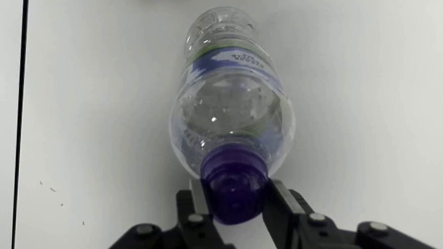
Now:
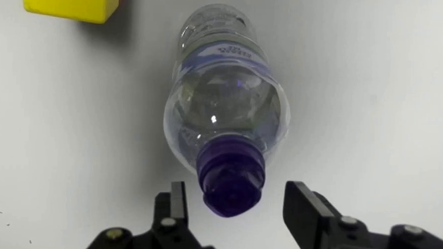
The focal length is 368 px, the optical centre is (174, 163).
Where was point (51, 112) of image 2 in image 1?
[106, 72]
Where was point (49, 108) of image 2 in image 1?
[104, 68]
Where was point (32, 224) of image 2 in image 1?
[86, 203]
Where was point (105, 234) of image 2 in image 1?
on the gripper
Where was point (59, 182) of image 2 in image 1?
[113, 152]
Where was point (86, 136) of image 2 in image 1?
[140, 96]
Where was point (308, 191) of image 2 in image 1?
on the gripper
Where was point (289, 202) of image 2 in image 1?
on the gripper
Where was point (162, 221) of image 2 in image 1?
on the gripper
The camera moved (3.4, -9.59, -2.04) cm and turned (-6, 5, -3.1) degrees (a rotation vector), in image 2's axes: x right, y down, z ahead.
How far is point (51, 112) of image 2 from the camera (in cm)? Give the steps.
Same point in image 1: (106, 72)
Lens distortion: small
Without the rotation = (106, 72) rotated by (6, -5, 3.1) degrees = (76, 23)
Parallax in y = 23 - 112 = -89 px
Pixels from centre = 23 - 163 = -140 px
Depth = (focal length * move down - pixels from centre * move ahead) / parallax = (368 * (-9.59) - (-140) * (-2.04)) / (-89) = (-3529.12 - 285.6) / (-89) = -3814.72 / (-89) = 42.9 cm
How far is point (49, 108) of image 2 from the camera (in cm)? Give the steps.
Same point in image 1: (104, 68)
Lens distortion: small
Without the rotation = (104, 68) rotated by (6, -5, 3.1) degrees = (74, 18)
Parallax in y = 18 - 108 = -90 px
Pixels from centre = 18 - 163 = -145 px
Depth = (focal length * move down - pixels from centre * move ahead) / parallax = (368 * (-9.59) - (-145) * (-2.04)) / (-90) = (-3529.12 - 295.8) / (-90) = -3824.92 / (-90) = 42.5 cm
